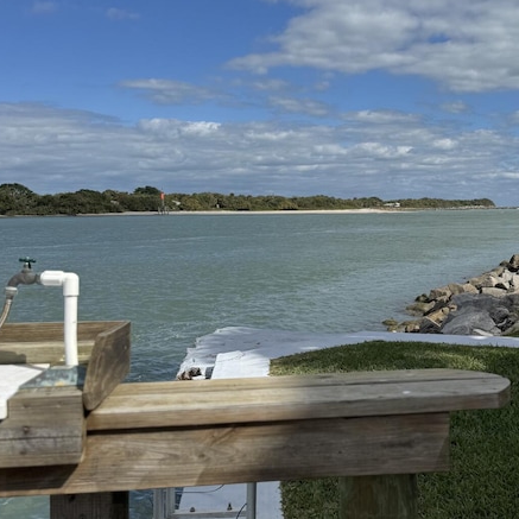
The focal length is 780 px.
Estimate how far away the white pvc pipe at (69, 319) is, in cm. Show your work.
Edge pixels: (66, 271), (66, 366)
Physical size ≈ 21.9 cm
Size in the image = 366 − 271 = 95 px
Depth = focal length × physical size / size in the image = 780 × 21.9 / 95 = 179.8 cm
